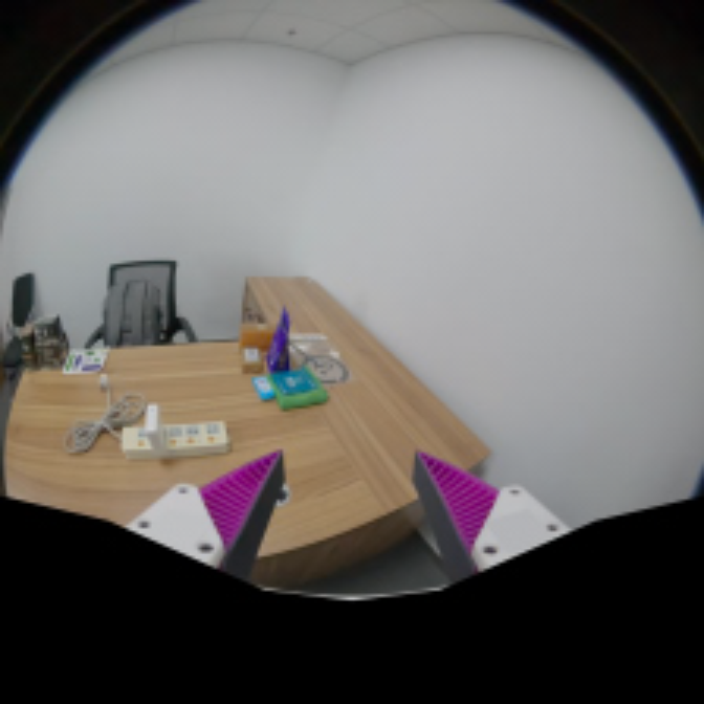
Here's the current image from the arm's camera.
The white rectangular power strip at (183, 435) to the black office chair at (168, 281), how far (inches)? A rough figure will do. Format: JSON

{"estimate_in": 39}

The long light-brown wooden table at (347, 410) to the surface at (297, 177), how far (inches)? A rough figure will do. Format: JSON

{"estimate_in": 67}

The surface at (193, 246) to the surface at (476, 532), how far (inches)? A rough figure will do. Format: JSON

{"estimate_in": 78}

